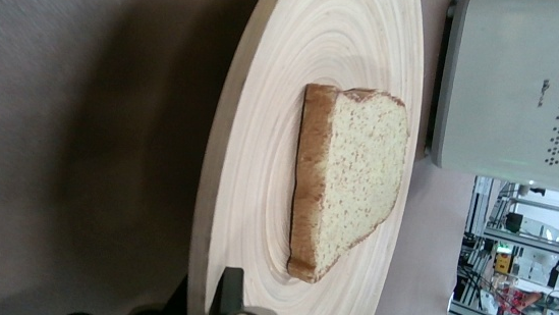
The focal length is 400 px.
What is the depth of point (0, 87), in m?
0.116
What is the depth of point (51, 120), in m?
0.130
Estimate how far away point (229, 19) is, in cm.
18.8
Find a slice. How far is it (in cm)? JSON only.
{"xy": [353, 136], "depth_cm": 23.9}
